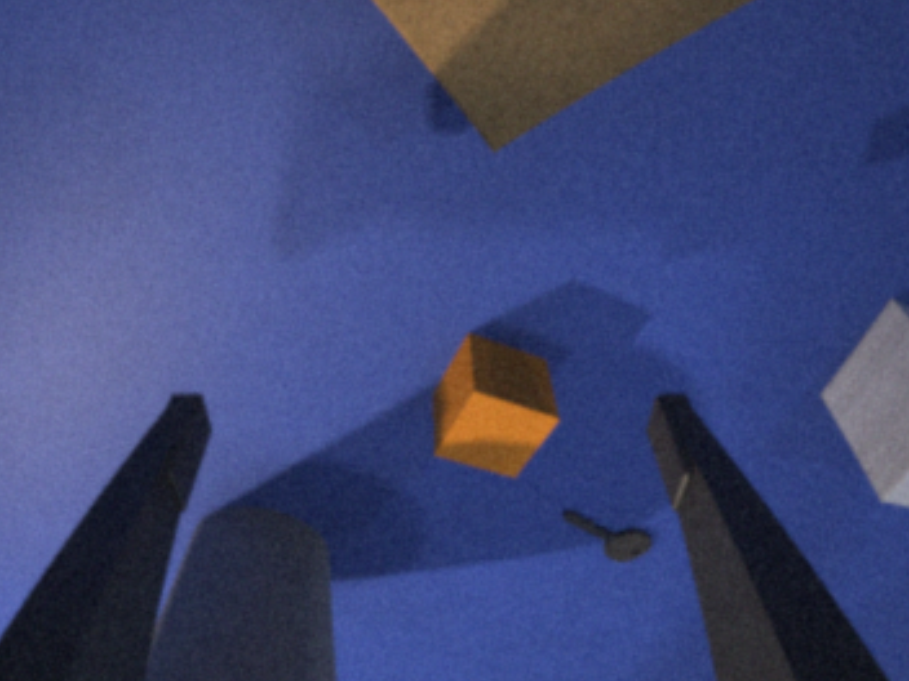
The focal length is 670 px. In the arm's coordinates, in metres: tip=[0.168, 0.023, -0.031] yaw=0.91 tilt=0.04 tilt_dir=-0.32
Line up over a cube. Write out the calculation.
Cube: at (494, 406)
Where the gripper would land: (427, 272)
Gap right in the picture ≈ 0.019 m
Gap up in the picture ≈ -0.028 m
Picture right, in the arm's axes = (cos(yaw), sin(yaw)) = (cos(0.91), sin(0.91)) = (0.614, 0.790)
Picture up, in the arm's axes = (-sin(yaw), cos(yaw)) = (-0.790, 0.614)
Move = gap right × picture right + gap up × picture up = 0.019 × (0.614, 0.790) + (-0.028) × (-0.790, 0.614) = (0.034, -0.002) m
Goal = tip + move = (0.168, 0.023) + (0.034, -0.002) = (0.202, 0.021) m
Length of the move = √(0.034² + (-0.002)²) = 0.034 m
Lined up before moving (within 0.02 m)? 0.034 ≥ 0.02, so no
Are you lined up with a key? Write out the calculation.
Key: at (615, 542)
Where the gripper would land: (427, 272)
Gap right in the picture ≈ 0.083 m
Gap up in the picture ≈ -0.137 m
Picture right, in the arm's axes = (cos(yaw), sin(yaw)) = (cos(0.91), sin(0.91)) = (0.614, 0.790)
Picture up, in the arm's axes = (-sin(yaw), cos(yaw)) = (-0.790, 0.614)
Move = gap right × picture right + gap up × picture up = 0.083 × (0.614, 0.790) + (-0.137) × (-0.790, 0.614) = (0.159, -0.019) m
Goal = tip + move = (0.168, 0.023) + (0.159, -0.019) = (0.327, 0.004) m
Length of the move = √(0.159² + (-0.019)²) = 0.160 m
Lined up (within 0.02 m)? 0.160 ≥ 0.02, so no
